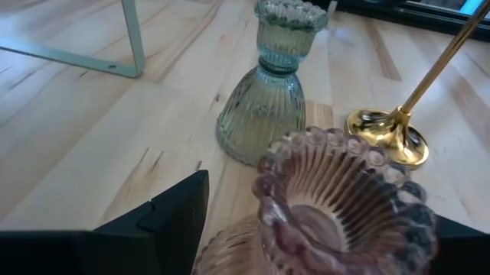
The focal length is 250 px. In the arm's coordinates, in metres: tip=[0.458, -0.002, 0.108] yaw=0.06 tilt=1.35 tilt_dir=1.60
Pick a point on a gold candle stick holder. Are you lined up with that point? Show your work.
Gold candle stick holder: pixel (381, 126)
Going straight down, the gripper lands at: (255, 243)
Error right in the picture ≈ 0.101 m
Error up in the picture ≈ 0.093 m
Picture right, in the arm's axes = (cos(yaw), sin(yaw)) = (cos(0.06), sin(0.06)) = (0.998, 0.060)
Picture up, in the arm's axes = (-sin(yaw), cos(yaw)) = (-0.060, 0.998)
Move = error right * picture right + error up * picture up = 0.101 * (0.998, 0.060) + 0.093 * (-0.060, 0.998) = (0.095, 0.099) m
Target = tip + move = (0.458, -0.002) + (0.095, 0.099) = (0.553, 0.097) m
Length of the move = sqrt(0.095^2 + 0.099^2) = 0.137 m
Lined up (within 0.02 m)? 0.137 >= 0.02, so no
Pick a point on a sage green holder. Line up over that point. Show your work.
Sage green holder: pixel (29, 49)
Going straight down, the gripper lands at: (255, 243)
Error right in the picture ≈ -0.221 m
Error up in the picture ≈ 0.164 m
Picture right, in the arm's axes = (cos(yaw), sin(yaw)) = (cos(0.06), sin(0.06)) = (0.998, 0.060)
Picture up, in the arm's axes = (-sin(yaw), cos(yaw)) = (-0.060, 0.998)
Move = error right * picture right + error up * picture up = -0.221 * (0.998, 0.060) + 0.164 * (-0.060, 0.998) = (-0.230, 0.150) m
Target = tip + move = (0.458, -0.002) + (-0.230, 0.150) = (0.228, 0.148) m
Length of the move = sqrt((-0.230)^2 + 0.150^2) = 0.275 m
Lined up before the move (within 0.02 m)? 0.275 >= 0.02, so no
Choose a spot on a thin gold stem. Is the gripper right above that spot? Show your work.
Thin gold stem: pixel (432, 75)
Going straight down, the gripper lands at: (255, 243)
Error right in the picture ≈ 0.113 m
Error up in the picture ≈ 0.083 m
Picture right, in the arm's axes = (cos(yaw), sin(yaw)) = (cos(0.06), sin(0.06)) = (0.998, 0.060)
Picture up, in the arm's axes = (-sin(yaw), cos(yaw)) = (-0.060, 0.998)
Move = error right * picture right + error up * picture up = 0.113 * (0.998, 0.060) + 0.083 * (-0.060, 0.998) = (0.108, 0.090) m
Target = tip + move = (0.458, -0.002) + (0.108, 0.090) = (0.566, 0.088) m
Length of the move = sqrt(0.108^2 + 0.090^2) = 0.141 m
Lined up (within 0.02 m)? 0.141 >= 0.02, so no
